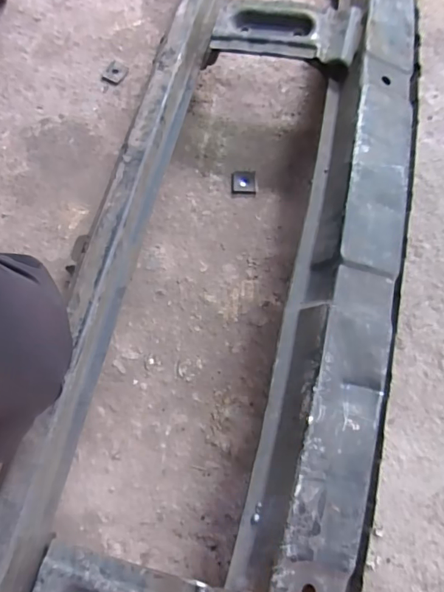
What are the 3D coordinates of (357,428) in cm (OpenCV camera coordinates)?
(12.2, 12.4, 42.5)

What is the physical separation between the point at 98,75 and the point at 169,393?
1.651 feet

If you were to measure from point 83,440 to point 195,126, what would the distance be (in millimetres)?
470

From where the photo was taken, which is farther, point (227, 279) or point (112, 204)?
point (227, 279)

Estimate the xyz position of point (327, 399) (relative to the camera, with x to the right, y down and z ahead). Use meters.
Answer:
(0.094, 0.098, 0.425)

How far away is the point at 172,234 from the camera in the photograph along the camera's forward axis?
61.0cm

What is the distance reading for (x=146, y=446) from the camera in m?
0.508

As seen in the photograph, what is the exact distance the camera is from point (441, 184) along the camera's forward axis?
0.667 meters

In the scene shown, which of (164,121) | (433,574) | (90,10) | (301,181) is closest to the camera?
(433,574)

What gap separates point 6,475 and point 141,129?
16.60 inches

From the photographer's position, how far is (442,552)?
49.5 cm

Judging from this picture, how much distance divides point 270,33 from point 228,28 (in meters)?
0.056

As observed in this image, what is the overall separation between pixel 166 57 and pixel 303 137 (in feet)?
0.729

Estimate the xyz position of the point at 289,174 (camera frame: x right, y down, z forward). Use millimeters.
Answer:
(90, -170, 652)

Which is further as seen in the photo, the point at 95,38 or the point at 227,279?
the point at 95,38

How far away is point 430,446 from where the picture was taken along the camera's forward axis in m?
0.534

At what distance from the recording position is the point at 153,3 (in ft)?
2.495

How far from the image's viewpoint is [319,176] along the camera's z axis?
21.53 inches

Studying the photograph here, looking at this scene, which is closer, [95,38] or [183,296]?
[183,296]

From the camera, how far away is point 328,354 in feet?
1.436

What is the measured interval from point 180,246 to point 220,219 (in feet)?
0.225

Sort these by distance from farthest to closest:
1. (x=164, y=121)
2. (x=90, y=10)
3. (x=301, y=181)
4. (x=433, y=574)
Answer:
1. (x=90, y=10)
2. (x=301, y=181)
3. (x=164, y=121)
4. (x=433, y=574)

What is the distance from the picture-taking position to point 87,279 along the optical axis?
0.479 meters
